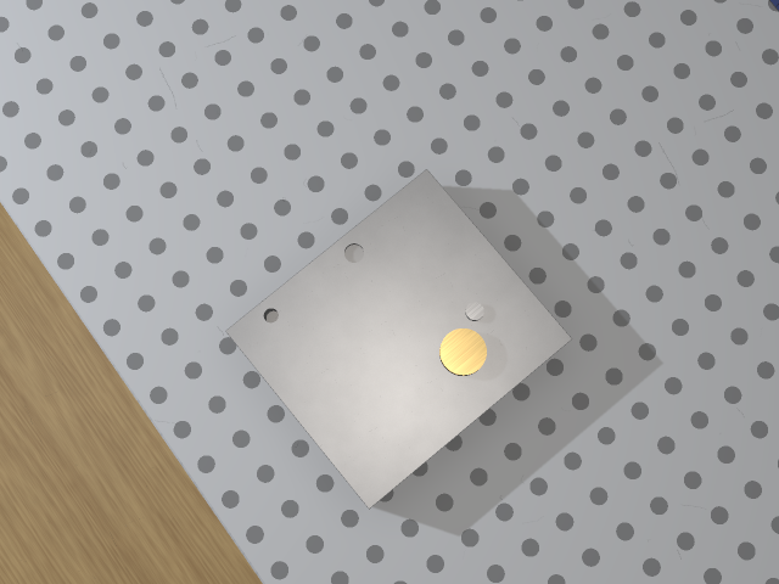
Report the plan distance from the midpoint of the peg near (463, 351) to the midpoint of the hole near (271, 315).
~0.155 m

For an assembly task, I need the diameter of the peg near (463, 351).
~0.037 m

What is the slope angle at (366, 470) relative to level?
~0°

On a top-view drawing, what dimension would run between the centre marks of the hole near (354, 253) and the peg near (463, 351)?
~0.118 m

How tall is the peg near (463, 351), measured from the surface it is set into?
~0.011 m

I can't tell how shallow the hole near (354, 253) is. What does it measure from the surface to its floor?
~0.005 m

